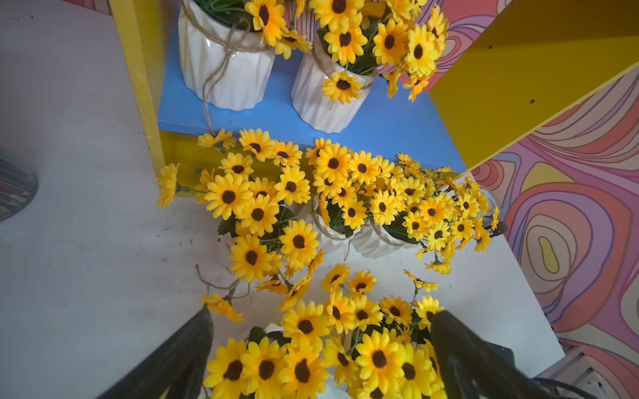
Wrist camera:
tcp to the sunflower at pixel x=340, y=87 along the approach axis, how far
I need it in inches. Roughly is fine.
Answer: 6 in.
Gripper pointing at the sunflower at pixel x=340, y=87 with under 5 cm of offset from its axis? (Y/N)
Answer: N.
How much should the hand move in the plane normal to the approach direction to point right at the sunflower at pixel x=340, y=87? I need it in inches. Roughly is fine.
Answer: 1 in right / 3 in up.
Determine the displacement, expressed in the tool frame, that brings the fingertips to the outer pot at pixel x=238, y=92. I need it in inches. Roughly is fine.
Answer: 3 in left / 3 in up / 7 in forward.
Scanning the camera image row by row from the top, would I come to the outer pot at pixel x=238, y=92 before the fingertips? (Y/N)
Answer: Y.
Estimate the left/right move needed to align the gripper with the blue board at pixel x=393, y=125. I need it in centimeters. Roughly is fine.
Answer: 12 cm right.
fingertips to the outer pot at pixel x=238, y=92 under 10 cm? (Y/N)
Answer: N.
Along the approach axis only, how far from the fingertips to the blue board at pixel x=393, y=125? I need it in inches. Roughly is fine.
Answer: 13 in.
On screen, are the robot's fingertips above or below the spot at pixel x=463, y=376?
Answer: Above.
